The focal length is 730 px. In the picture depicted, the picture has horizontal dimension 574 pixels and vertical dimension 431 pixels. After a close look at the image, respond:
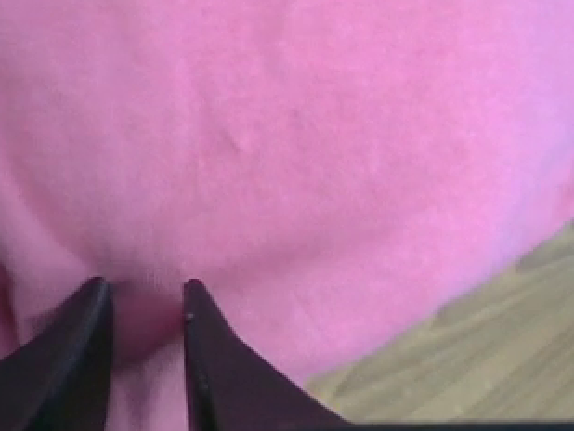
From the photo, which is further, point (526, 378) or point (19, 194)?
point (526, 378)

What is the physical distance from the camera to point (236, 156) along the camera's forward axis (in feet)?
0.55

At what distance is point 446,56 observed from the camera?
0.20m

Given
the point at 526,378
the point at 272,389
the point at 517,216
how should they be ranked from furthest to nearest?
the point at 526,378 > the point at 517,216 > the point at 272,389

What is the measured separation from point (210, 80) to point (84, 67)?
0.03 meters

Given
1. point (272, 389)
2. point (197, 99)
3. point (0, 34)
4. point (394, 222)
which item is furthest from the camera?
point (394, 222)

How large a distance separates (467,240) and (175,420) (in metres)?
0.10

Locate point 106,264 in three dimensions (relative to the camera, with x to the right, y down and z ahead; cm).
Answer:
(-3.8, 1.0, 14.9)

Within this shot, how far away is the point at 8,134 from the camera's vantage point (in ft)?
0.42

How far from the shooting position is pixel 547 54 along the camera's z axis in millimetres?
231

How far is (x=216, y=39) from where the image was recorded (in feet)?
0.52

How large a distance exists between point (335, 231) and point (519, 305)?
0.411 feet

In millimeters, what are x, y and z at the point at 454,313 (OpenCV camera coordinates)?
(56, 33, 259)

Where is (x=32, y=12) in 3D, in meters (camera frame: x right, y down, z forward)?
(-0.047, -0.038, 0.129)

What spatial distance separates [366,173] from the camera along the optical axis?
0.631 feet

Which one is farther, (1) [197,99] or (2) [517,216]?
(2) [517,216]

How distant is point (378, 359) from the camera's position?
23.8 cm

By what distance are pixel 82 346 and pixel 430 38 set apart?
0.14m

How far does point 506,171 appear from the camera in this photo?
22.6 centimetres

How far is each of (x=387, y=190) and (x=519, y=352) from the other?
0.13 metres

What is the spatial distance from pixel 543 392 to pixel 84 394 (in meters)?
0.26

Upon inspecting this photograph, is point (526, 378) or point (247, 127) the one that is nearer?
point (247, 127)

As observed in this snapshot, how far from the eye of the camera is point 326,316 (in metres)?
0.19
